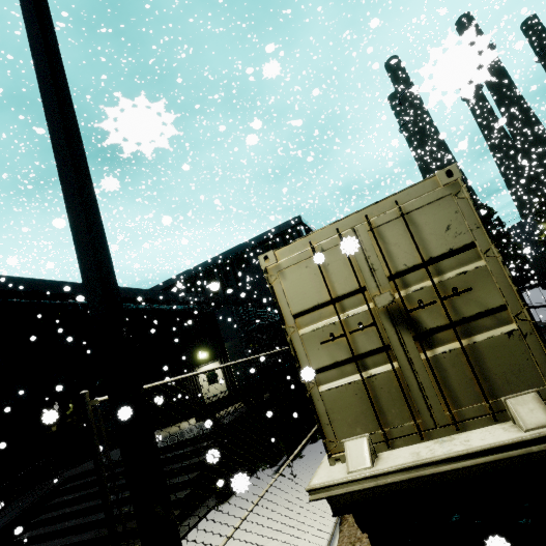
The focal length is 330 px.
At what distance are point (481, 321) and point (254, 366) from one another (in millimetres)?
15248

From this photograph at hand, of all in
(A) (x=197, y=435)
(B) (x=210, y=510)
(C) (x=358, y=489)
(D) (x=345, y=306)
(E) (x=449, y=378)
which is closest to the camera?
(C) (x=358, y=489)

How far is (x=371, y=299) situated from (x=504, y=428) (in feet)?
5.81

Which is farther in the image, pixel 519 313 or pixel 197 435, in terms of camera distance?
pixel 197 435

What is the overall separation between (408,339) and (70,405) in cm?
1825

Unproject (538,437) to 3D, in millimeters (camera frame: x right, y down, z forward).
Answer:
(2259, 1406, 2654)

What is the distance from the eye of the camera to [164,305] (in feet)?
80.8

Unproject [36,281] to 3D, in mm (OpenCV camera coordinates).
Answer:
(-11778, 457, 17277)

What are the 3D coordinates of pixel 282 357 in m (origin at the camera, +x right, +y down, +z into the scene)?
(0.66, 5.78, 22.22)

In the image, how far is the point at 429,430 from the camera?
11.1 feet

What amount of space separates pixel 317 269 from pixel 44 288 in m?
18.1

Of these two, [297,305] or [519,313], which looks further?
[297,305]

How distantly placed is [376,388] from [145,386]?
2.42 metres

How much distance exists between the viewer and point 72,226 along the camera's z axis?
2.84 m

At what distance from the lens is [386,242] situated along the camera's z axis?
12.4ft

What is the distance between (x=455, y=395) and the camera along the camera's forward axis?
3336mm

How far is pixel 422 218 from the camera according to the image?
367 cm

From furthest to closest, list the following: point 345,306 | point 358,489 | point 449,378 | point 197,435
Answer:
1. point 197,435
2. point 345,306
3. point 449,378
4. point 358,489

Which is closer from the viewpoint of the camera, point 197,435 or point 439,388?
point 439,388

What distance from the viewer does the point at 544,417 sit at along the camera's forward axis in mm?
2770

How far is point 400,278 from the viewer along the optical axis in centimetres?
371

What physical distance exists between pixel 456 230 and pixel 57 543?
41.1 feet

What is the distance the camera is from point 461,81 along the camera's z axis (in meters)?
0.76
